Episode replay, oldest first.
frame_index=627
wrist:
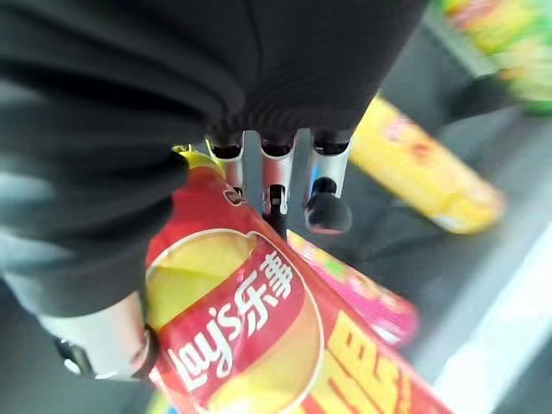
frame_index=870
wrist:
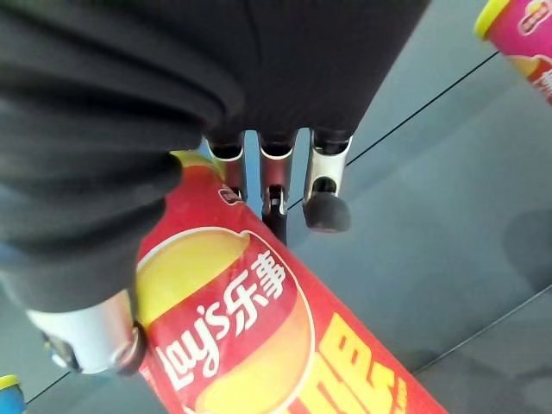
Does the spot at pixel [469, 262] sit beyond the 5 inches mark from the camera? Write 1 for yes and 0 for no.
1
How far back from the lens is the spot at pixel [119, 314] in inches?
2.9 inches
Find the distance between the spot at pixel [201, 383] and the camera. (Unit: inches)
3.2 inches
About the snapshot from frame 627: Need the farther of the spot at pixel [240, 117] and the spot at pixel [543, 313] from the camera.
the spot at pixel [543, 313]
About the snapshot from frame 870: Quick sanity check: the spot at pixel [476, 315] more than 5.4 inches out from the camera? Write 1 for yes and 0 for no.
1
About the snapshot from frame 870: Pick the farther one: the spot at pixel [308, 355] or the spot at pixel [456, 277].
the spot at pixel [456, 277]
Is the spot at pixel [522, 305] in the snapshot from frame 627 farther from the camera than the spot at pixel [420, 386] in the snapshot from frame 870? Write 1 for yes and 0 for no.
1
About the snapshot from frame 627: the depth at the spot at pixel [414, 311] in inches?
12.0 inches
